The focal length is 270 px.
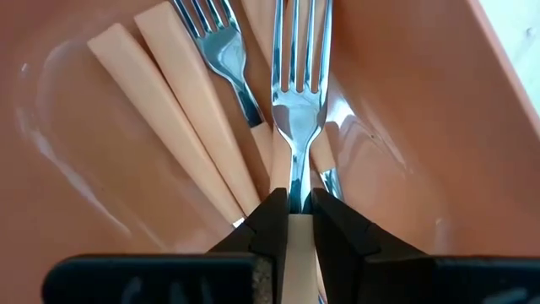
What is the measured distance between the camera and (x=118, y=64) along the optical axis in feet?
0.417

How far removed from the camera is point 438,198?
6.21 inches

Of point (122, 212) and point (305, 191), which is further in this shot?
point (122, 212)

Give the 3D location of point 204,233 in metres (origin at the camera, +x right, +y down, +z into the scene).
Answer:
(-0.039, 0.045, 0.155)

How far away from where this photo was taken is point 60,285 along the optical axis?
0.115 ft

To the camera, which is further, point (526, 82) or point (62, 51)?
point (526, 82)

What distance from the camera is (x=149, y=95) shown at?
0.427 feet

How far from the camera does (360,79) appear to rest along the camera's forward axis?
0.142 m

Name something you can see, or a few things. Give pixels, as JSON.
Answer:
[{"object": "glossy orange plastic bin", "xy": [439, 110]}]

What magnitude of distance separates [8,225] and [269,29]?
169 millimetres

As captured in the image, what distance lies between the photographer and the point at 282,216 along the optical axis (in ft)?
0.261

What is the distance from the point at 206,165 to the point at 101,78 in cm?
6.7

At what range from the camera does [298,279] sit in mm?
90

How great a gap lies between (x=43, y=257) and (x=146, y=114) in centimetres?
10.2

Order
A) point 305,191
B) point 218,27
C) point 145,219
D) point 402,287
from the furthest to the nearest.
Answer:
point 145,219
point 218,27
point 305,191
point 402,287

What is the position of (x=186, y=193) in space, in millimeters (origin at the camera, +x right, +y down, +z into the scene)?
(-48, 22, 150)

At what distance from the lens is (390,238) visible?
66 mm

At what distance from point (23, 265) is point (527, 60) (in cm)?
30.8
